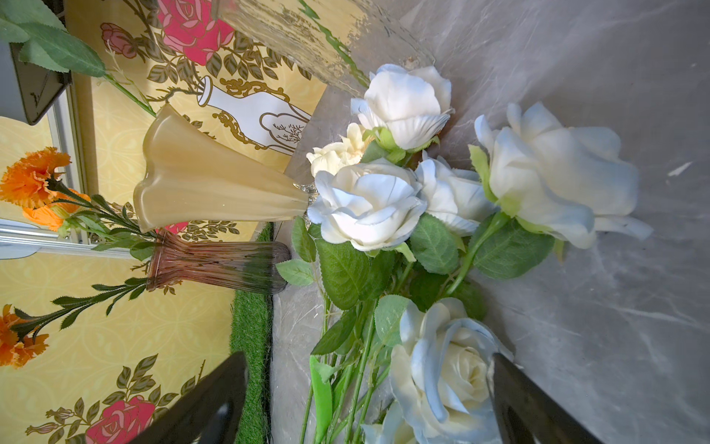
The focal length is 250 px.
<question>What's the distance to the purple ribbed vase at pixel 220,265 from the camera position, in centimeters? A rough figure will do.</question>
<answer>Its depth is about 44 centimeters.</answer>
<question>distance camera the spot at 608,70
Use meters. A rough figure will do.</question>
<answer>It's about 0.15 meters away.</answer>
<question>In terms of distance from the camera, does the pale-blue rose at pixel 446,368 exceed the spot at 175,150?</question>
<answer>Nope.</answer>
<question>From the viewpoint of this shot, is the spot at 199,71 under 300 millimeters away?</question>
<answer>Nope.</answer>
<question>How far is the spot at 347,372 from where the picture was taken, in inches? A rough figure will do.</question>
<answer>The depth is 10 inches.</answer>
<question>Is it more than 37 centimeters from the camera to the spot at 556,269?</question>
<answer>Nope.</answer>
